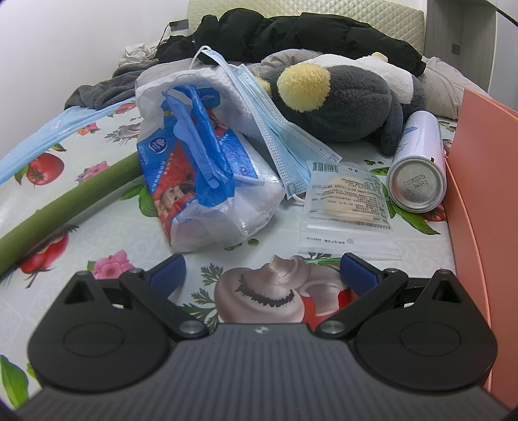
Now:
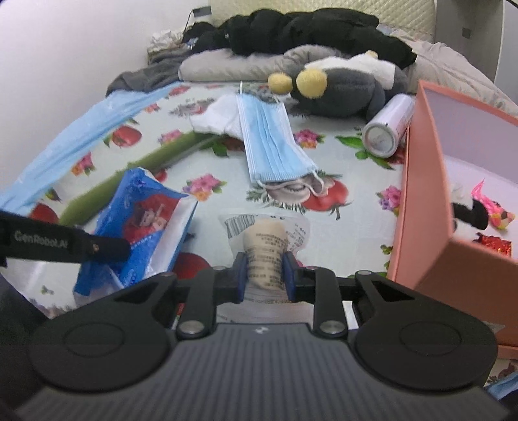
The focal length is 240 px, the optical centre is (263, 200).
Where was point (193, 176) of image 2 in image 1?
[98, 252]
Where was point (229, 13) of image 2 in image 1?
hidden
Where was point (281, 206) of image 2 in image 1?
hidden
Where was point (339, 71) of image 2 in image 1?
[346, 70]
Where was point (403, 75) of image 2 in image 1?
[421, 86]
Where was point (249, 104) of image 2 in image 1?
hidden
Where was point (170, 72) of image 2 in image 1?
[127, 86]
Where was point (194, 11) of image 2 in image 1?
[171, 25]
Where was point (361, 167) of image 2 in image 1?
[392, 236]
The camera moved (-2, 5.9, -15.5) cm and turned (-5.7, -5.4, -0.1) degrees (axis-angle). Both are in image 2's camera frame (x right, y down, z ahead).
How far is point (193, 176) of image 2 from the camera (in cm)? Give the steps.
Same point in image 1: (98, 252)
Lens distortion: too large to triangulate
Depth by eye ≈ 32.9 cm
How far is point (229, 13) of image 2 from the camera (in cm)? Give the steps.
Same point in image 1: hidden, so can't triangulate
Depth by eye ≈ 148.8 cm
